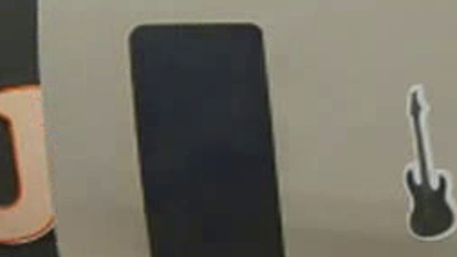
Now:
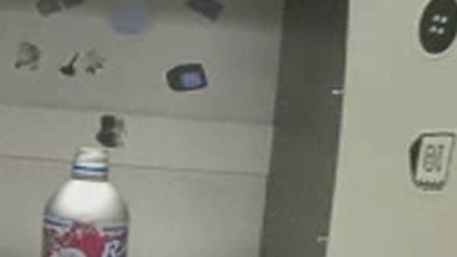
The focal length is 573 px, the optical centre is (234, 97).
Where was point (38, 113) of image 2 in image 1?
hidden
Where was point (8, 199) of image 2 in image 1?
hidden
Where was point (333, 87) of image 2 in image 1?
out of view
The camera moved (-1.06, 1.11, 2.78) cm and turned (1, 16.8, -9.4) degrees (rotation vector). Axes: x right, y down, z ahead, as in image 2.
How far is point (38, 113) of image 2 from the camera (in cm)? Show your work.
Same point in image 1: hidden, so can't triangulate
Depth: about 69.2 cm
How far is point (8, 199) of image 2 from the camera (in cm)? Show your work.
Same point in image 1: hidden, so can't triangulate
Depth: about 67.6 cm
